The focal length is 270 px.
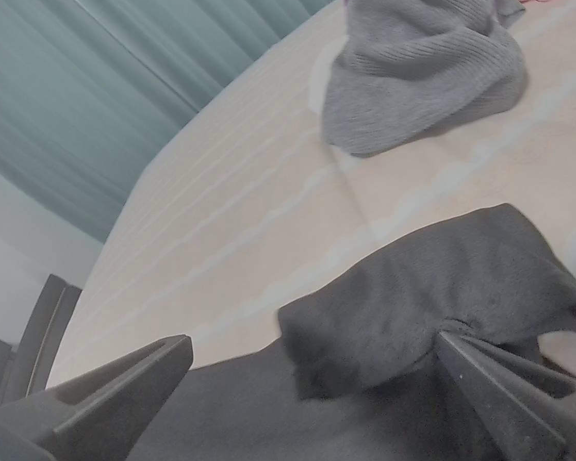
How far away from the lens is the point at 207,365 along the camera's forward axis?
19.1 cm

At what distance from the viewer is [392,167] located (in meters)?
0.171

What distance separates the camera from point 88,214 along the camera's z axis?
190.7 cm

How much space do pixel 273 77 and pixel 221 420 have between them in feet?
2.053

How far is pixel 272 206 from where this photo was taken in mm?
249

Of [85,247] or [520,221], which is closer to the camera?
[520,221]

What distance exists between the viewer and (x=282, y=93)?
0.426 meters

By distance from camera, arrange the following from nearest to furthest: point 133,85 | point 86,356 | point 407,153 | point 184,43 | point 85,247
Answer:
1. point 407,153
2. point 86,356
3. point 184,43
4. point 133,85
5. point 85,247

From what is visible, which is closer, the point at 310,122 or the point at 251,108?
the point at 310,122

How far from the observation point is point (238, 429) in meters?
0.134

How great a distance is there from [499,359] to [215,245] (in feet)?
0.859

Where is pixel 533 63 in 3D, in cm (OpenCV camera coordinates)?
(17.8, -11.9, 12.4)

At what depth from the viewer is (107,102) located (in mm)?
1286

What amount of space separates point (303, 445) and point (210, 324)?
13.5 centimetres

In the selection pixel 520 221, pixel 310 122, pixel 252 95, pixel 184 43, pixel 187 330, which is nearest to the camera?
pixel 520 221

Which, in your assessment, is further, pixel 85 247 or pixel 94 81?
pixel 85 247

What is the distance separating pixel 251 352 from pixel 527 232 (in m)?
0.171

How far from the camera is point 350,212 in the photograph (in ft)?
0.584

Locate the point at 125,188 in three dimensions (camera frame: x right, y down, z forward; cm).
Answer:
(-117.0, -28.2, 174.9)

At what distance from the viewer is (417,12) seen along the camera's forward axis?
0.423 ft

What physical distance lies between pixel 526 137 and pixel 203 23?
1.438 meters

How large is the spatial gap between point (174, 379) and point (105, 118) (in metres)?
1.805

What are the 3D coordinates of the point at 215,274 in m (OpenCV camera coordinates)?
(-0.069, 0.042, 0.253)
